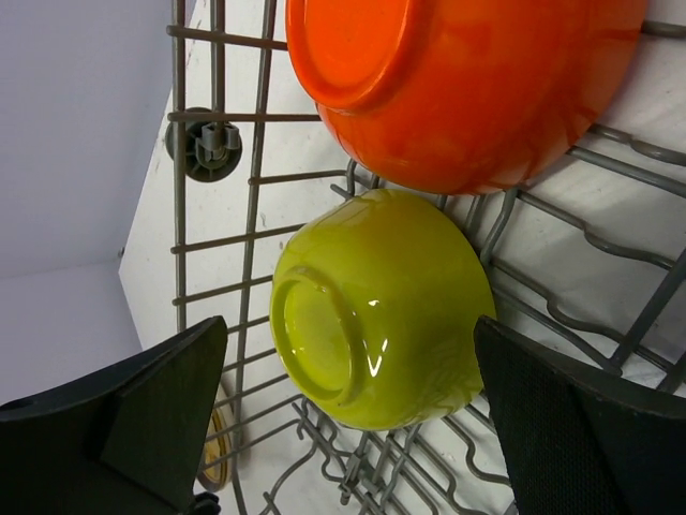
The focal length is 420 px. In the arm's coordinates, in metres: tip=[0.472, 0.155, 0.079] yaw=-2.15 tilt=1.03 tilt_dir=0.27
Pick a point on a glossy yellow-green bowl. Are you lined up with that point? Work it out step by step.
Glossy yellow-green bowl: pixel (382, 292)
Spot straight below the gripper: (358, 311)
Gap right in the image: about 0.005 m
Gap up in the image: about 0.008 m
Image right, in the arm's axes = (cos(yaw), sin(yaw)) = (cos(-2.15), sin(-2.15)) = (-0.547, -0.837)
Image up, in the arm's axes = (-sin(yaw), cos(yaw)) = (0.837, -0.547)
Move = gap right * image right + gap up * image up = 0.005 * (-0.547, -0.837) + 0.008 * (0.837, -0.547) = (0.004, -0.009) m
Target = tip + move = (0.472, 0.155) + (0.004, -0.009) = (0.476, 0.146) m
Length of the move = sqrt(0.004^2 + (-0.009)^2) = 0.010 m
Lined up (within 0.02 m)? 0.010 < 0.02, so yes
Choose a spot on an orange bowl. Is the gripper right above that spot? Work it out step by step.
Orange bowl: pixel (451, 97)
Spot straight below the gripper: (358, 311)
Gap right in the image: about 0.034 m
Gap up in the image: about 0.070 m
Image right, in the arm's axes = (cos(yaw), sin(yaw)) = (cos(-2.15), sin(-2.15)) = (-0.547, -0.837)
Image up, in the arm's axes = (-sin(yaw), cos(yaw)) = (0.837, -0.547)
Move = gap right * image right + gap up * image up = 0.034 * (-0.547, -0.837) + 0.070 * (0.837, -0.547) = (0.040, -0.067) m
Target = tip + move = (0.472, 0.155) + (0.040, -0.067) = (0.512, 0.088) m
Length of the move = sqrt(0.040^2 + (-0.067)^2) = 0.078 m
Lined up (within 0.02 m)? 0.078 >= 0.02, so no
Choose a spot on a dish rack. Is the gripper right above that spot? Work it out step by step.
Dish rack: pixel (377, 469)
Spot straight below the gripper: (358, 311)
Gap right in the image: about -0.051 m, ignoring height (the point only appears right of the landing spot because of the viewpoint)
Gap up in the image: about -0.135 m
Image right, in the arm's axes = (cos(yaw), sin(yaw)) = (cos(-2.15), sin(-2.15)) = (-0.547, -0.837)
Image up, in the arm's axes = (-sin(yaw), cos(yaw)) = (0.837, -0.547)
Move = gap right * image right + gap up * image up = -0.051 * (-0.547, -0.837) + (-0.135) * (0.837, -0.547) = (-0.085, 0.117) m
Target = tip + move = (0.472, 0.155) + (-0.085, 0.117) = (0.387, 0.272) m
Length of the move = sqrt((-0.085)^2 + 0.117^2) = 0.145 m
Lined up (within 0.02 m)? 0.145 >= 0.02, so no
